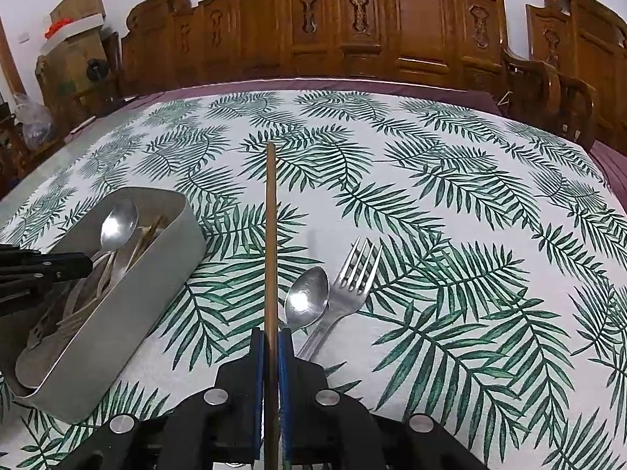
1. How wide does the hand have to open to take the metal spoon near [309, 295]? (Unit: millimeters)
About 28mm across.
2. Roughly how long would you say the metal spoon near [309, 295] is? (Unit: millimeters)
It measures roughly 39mm.
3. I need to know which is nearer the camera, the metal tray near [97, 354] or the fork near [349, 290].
The metal tray is in front.
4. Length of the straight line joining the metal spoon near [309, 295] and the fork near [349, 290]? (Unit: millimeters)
Estimated: 38mm.
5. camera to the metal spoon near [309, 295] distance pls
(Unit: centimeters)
It's about 19.4cm away.
